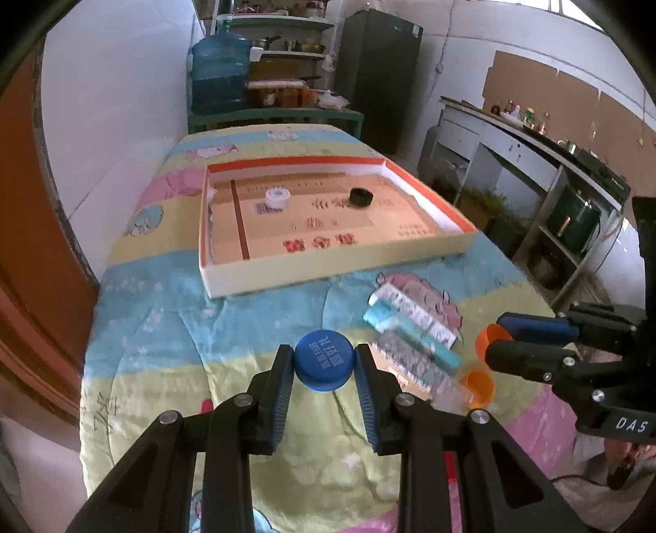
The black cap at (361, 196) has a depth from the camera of 12.7 inches.
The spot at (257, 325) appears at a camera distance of 6.8 inches.
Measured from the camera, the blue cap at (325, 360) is 4.4 inches away.
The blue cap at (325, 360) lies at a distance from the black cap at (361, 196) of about 10.1 inches.
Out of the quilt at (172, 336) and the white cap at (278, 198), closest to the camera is the quilt.
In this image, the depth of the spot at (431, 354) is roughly 6.2 inches.
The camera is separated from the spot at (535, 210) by 41.9 inches.
